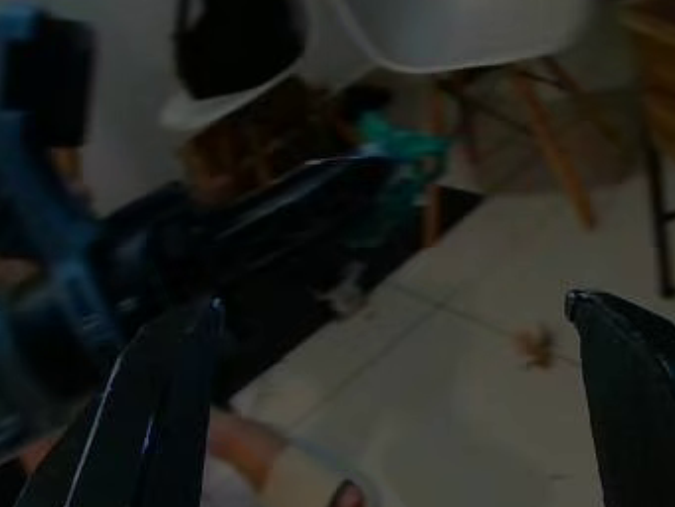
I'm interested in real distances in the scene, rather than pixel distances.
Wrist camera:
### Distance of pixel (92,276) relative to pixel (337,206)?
82 mm

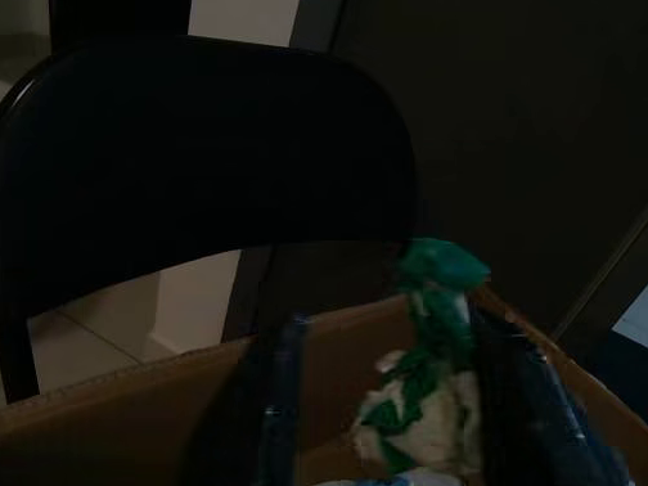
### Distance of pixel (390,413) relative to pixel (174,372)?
237 mm

